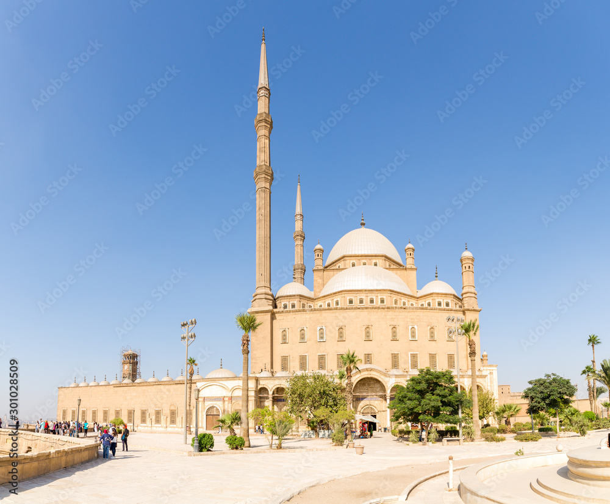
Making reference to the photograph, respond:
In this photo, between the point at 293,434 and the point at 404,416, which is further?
the point at 293,434

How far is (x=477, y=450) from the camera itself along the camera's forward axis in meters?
26.2

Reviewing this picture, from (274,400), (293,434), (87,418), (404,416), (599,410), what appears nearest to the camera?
(404,416)

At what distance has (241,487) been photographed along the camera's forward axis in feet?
48.2

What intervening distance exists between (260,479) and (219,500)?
3.61 meters

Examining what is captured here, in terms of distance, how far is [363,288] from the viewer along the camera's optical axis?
183 ft

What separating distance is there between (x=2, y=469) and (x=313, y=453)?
48.7 ft

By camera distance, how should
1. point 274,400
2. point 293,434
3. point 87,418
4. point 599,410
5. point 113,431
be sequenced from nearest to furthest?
point 113,431 < point 293,434 < point 274,400 < point 87,418 < point 599,410

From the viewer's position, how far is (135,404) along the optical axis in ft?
186

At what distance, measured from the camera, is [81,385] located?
2549 inches

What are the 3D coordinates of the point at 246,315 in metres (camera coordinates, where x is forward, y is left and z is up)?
(30.34, 3.39, -3.67)

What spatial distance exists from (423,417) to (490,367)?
80.2ft

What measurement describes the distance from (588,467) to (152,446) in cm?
2427

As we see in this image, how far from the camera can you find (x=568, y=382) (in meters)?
43.7

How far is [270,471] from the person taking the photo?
60.0 ft

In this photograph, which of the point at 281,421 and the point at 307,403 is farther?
the point at 307,403

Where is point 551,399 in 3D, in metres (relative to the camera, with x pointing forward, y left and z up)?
(43.12, -20.16, -12.07)

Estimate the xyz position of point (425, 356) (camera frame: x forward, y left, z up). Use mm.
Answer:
(53188, -12172, -10508)

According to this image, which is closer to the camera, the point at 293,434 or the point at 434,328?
the point at 293,434

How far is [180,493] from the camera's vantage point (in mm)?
13711

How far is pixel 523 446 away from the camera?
28.3 m

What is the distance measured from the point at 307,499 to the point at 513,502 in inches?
209

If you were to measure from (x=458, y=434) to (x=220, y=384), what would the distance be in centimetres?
2235
